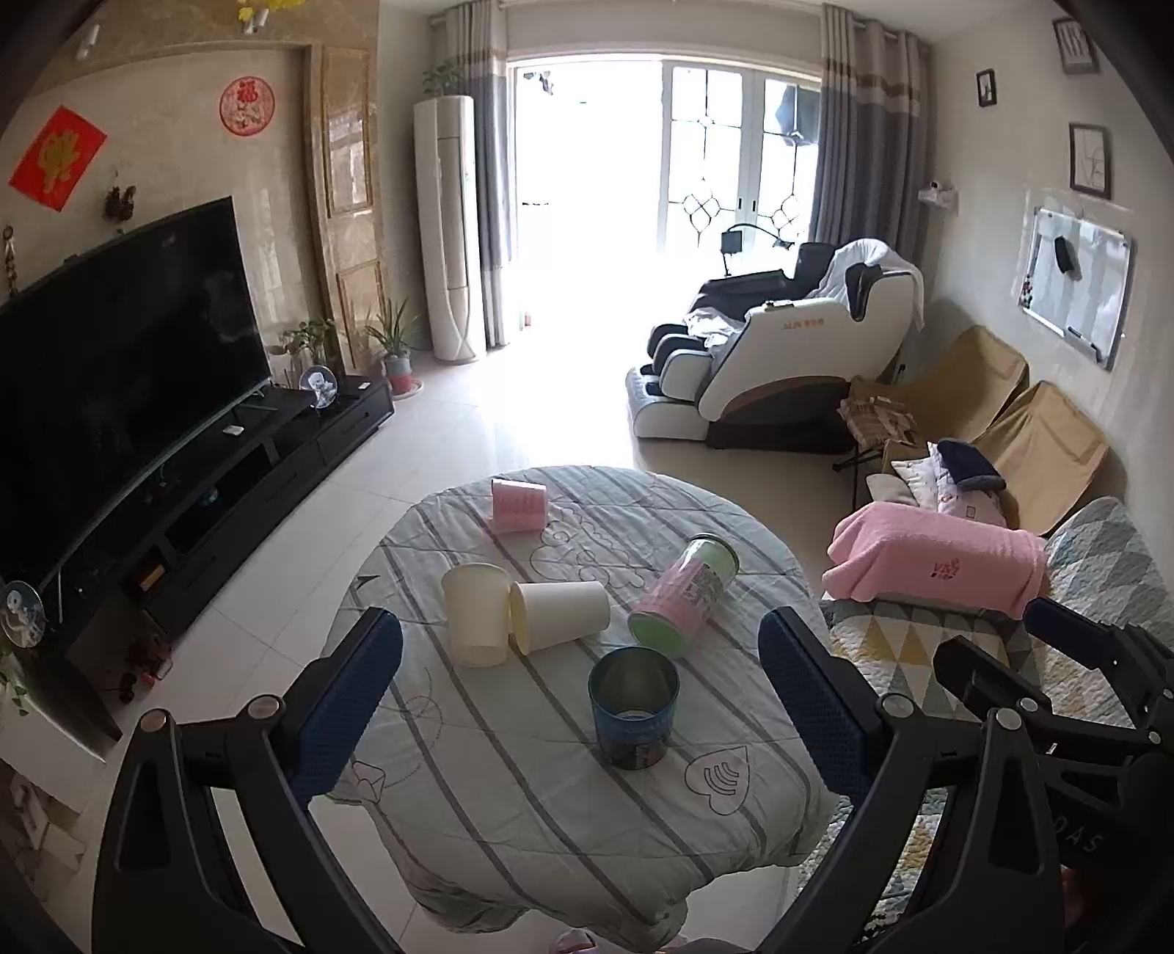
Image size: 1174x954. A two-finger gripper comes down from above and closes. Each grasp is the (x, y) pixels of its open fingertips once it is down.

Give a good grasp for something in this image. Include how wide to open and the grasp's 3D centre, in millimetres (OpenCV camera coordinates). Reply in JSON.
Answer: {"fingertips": [[484, 511], [556, 506]], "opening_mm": 90, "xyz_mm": [-70, 32, 558]}

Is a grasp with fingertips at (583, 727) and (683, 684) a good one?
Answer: Yes

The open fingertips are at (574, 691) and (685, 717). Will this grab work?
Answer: Yes

